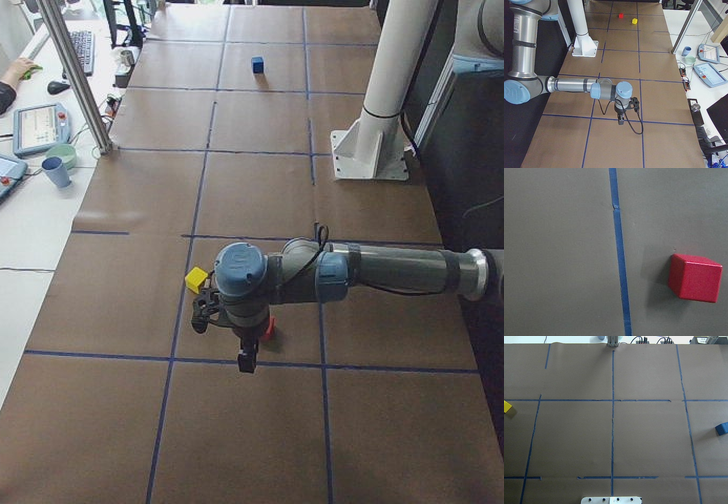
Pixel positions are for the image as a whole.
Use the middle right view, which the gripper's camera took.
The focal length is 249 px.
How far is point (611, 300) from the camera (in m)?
0.359
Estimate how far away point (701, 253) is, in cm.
35.6
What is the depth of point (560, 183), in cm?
34.5
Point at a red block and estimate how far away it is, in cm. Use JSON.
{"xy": [695, 277], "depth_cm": 30.6}
